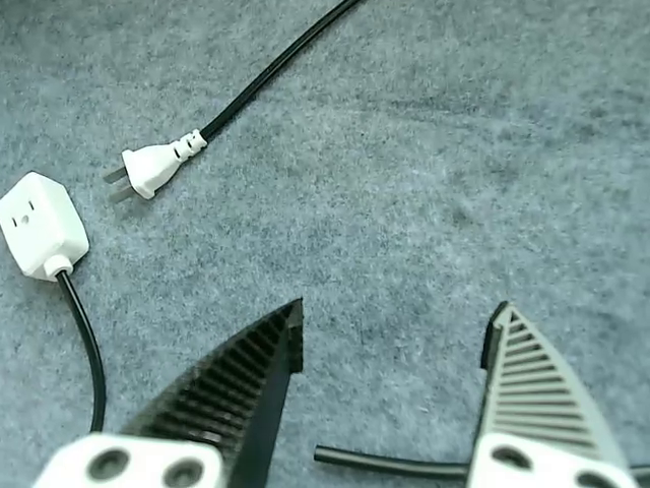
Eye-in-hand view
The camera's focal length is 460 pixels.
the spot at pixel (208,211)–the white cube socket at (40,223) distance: 0.077 metres.
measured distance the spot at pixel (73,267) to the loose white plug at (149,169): 0.059 metres.
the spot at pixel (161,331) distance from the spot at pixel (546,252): 0.146 metres.
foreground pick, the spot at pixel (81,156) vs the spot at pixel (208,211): The spot at pixel (208,211).
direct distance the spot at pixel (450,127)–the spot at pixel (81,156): 0.176 metres.
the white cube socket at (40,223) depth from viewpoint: 0.206 metres.
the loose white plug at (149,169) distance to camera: 0.202 metres.
